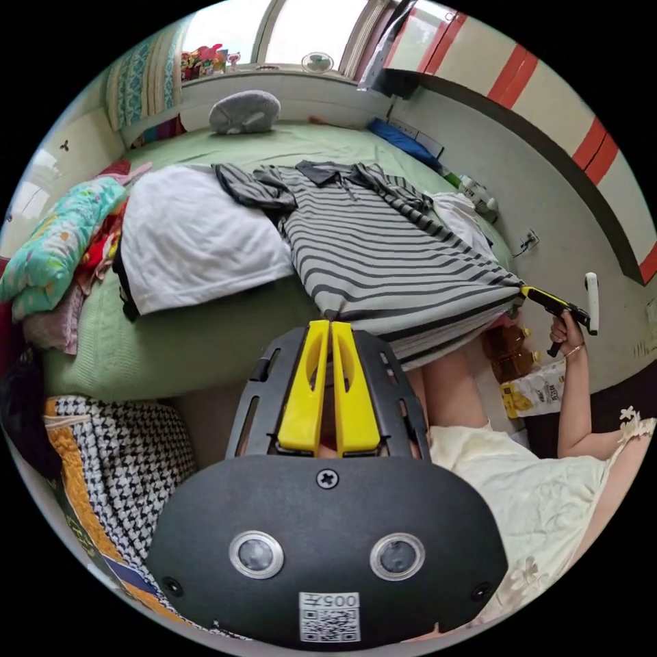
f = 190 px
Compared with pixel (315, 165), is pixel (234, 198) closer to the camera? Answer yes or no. Yes.
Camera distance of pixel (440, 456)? Approximately 0.292 m.
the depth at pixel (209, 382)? Approximately 0.375 m.
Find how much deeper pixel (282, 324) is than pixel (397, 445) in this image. Approximately 0.335 m.
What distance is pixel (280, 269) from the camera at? Approximately 0.366 m.
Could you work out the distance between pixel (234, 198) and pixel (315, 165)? Approximately 0.479 m.
